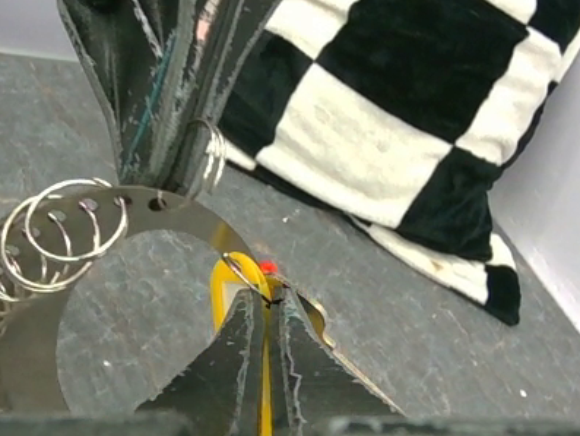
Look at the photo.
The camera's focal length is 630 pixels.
Estimate depth: point column 465, row 89.
Answer:
Roughly 61.0cm from the viewpoint.
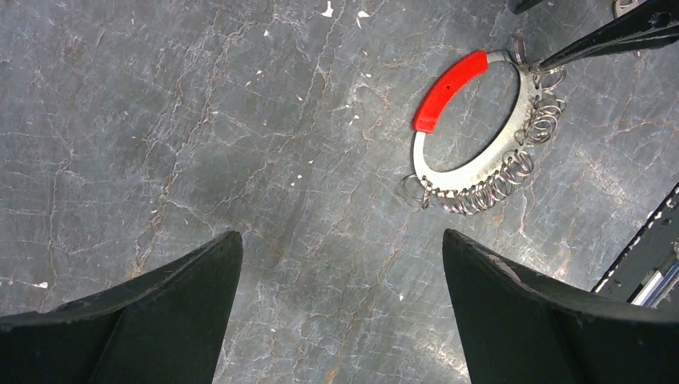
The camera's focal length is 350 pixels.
Estimate depth: point column 519, row 258.
Answer:
Roughly 30.9cm from the viewpoint.
